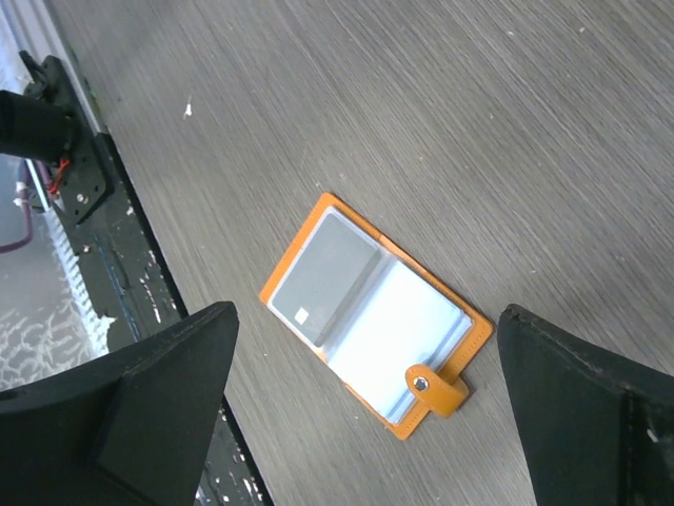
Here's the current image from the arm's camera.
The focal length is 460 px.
camera range to pixel (172, 56)	45.2 cm
camera proximity pixel (189, 83) vs pixel (97, 70)	pixel (189, 83)
depth gap pixel (132, 135) vs pixel (449, 423)	18.6 cm
camera range to pixel (534, 31)	27.5 cm
sensor-to-pixel (105, 422) distance	8.1 cm
distance pixel (189, 83) to pixel (97, 70)	15.0 cm
